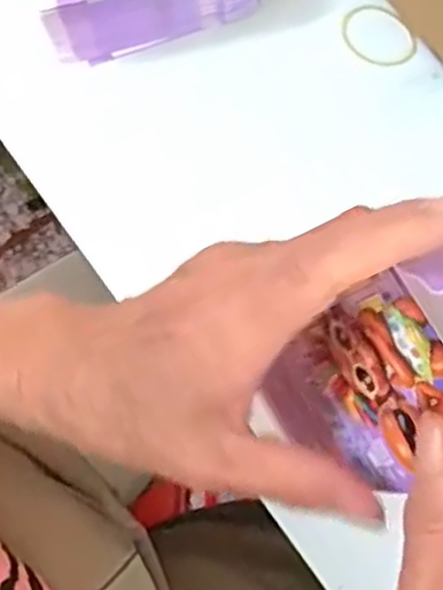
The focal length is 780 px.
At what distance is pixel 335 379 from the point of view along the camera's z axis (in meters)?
0.26

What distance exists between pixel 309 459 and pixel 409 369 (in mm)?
46

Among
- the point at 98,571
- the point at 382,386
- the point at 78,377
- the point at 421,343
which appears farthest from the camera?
the point at 98,571

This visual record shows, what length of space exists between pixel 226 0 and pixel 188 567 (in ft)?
1.26

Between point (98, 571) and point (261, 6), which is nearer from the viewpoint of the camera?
point (98, 571)

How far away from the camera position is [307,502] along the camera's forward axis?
9.87 inches

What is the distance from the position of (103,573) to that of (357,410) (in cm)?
22.4

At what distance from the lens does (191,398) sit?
0.24 m

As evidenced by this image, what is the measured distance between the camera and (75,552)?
16.73 inches

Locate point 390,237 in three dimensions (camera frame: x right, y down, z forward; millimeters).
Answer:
(43, -15, 199)

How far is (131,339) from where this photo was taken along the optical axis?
0.25 meters

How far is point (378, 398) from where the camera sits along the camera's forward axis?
245mm

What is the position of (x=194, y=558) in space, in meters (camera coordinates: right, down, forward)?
(-0.019, 0.185, 0.572)

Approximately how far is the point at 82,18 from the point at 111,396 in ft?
0.89

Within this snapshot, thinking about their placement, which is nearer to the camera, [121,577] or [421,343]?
[421,343]

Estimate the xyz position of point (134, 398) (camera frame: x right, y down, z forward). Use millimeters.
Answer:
(-28, 33, 257)

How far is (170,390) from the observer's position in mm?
248

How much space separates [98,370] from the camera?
26.3 cm

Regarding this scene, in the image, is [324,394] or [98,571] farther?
[98,571]

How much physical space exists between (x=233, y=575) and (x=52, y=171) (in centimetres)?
45.3

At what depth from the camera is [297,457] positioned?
0.25 metres

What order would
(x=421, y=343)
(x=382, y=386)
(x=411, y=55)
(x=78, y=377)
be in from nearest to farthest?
(x=421, y=343) → (x=382, y=386) → (x=78, y=377) → (x=411, y=55)

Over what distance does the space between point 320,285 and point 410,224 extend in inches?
1.12
